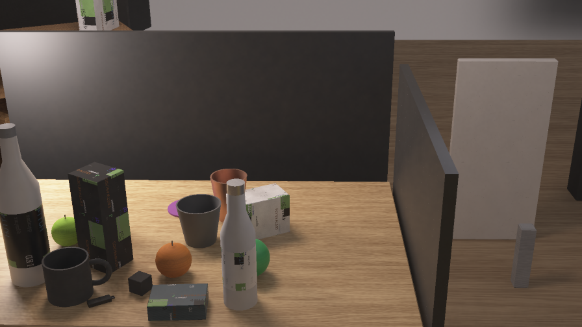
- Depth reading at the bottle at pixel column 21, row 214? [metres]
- 1.23 m
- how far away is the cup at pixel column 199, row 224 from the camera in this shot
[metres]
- 1.38 m
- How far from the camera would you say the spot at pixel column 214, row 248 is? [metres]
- 1.41 m
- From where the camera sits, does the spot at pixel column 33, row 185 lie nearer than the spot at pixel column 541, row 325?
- yes
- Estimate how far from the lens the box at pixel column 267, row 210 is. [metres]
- 1.43 m
